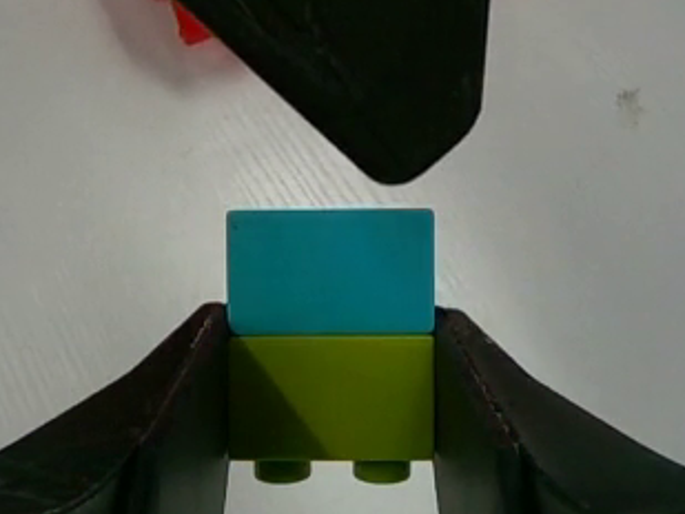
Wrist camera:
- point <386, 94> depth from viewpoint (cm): 8.4
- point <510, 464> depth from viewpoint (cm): 8.1
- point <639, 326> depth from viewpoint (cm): 36.4
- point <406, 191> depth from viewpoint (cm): 38.1
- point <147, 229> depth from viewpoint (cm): 36.3
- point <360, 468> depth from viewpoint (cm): 13.7
